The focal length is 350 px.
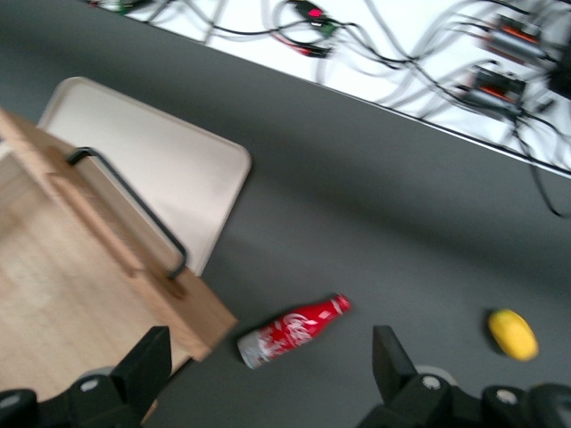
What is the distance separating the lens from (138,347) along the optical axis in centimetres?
12.3

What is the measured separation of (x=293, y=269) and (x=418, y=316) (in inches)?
9.04

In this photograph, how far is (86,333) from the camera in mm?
384

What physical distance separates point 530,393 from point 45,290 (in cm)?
45.9

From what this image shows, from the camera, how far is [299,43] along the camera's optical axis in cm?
63.9

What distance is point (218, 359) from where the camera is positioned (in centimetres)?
58.9

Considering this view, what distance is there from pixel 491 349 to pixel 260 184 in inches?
19.27

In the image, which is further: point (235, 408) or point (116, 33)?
point (116, 33)

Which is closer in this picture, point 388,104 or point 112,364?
point 112,364

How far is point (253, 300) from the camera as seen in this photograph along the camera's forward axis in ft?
1.957

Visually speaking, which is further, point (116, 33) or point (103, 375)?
point (116, 33)

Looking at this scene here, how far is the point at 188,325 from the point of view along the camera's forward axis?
0.955 feet

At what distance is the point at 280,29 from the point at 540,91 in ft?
1.601

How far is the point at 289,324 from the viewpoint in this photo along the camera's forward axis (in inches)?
21.66

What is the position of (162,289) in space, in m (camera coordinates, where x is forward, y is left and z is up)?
(0.299, 0.111, -0.065)

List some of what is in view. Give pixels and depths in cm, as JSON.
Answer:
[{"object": "tray", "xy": [169, 169], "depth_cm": 61.8}]

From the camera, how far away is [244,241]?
60.6 cm

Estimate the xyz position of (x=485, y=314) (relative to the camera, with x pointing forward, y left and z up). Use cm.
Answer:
(58.9, -33.9, -17.3)
